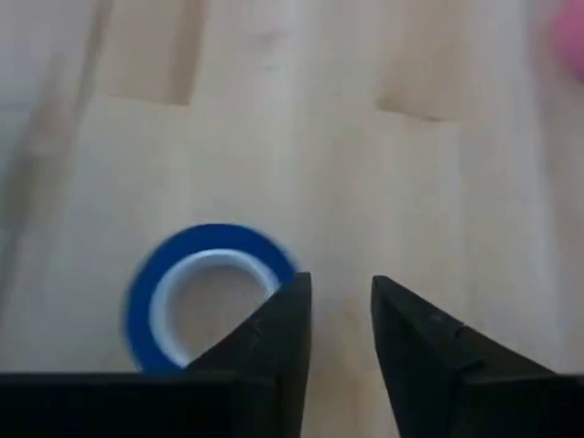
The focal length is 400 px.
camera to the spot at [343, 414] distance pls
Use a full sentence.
The photo places the spot at [343, 414] at a depth of 15.2 centimeters.
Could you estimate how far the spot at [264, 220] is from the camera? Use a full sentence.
Along the camera's viewing axis, the spot at [264, 220] is 16.9 centimeters out.
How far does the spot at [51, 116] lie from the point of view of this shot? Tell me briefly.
The depth at the spot at [51, 116] is 16.7 centimeters.
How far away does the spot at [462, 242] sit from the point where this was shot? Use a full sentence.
The spot at [462, 242] has a depth from the camera of 17.9 centimeters.
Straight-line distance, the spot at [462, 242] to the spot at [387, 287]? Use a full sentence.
Taking depth into account, the spot at [462, 242] and the spot at [387, 287] are 10.1 centimeters apart.
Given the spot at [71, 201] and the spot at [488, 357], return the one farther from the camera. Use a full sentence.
Between the spot at [71, 201] and the spot at [488, 357], the greater distance from the camera belongs to the spot at [71, 201].
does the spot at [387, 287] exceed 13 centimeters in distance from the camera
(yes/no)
no
